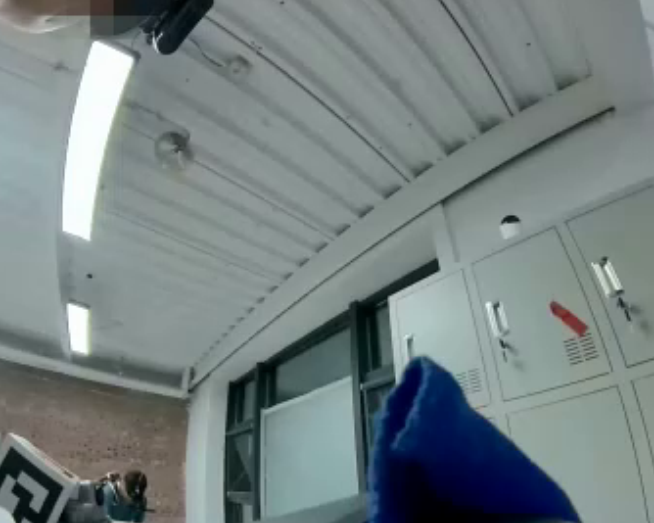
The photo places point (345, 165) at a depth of 1.9 m.
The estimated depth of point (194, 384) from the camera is 3.7 m.
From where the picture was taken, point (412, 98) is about 1.5 m away.
